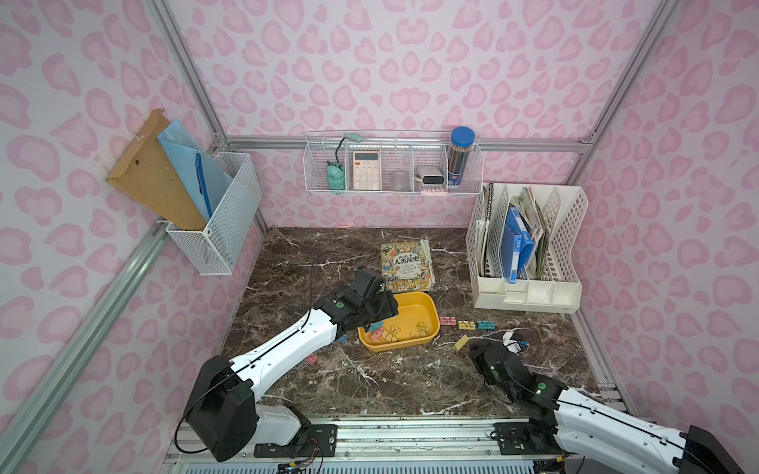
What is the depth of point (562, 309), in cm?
95.8
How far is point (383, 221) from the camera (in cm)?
124.7
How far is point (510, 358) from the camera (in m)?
0.626
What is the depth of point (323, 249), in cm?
116.9
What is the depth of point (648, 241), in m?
0.806
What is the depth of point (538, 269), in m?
1.010
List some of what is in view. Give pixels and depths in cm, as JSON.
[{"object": "papers in file organizer", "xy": [527, 205], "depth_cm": 93.9}, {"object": "white plastic file organizer", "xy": [523, 237], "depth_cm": 87.9}, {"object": "blue file folder", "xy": [517, 243], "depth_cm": 88.2}]
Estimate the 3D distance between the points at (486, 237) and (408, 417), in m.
0.558
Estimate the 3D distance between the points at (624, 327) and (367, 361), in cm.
77.3
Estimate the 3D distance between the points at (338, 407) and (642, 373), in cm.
84.1
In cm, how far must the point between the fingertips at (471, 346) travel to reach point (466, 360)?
5.6
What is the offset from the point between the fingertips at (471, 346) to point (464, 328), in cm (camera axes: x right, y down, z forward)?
-0.2, -3.2, 7.5
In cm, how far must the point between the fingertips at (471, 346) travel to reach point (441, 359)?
9.9
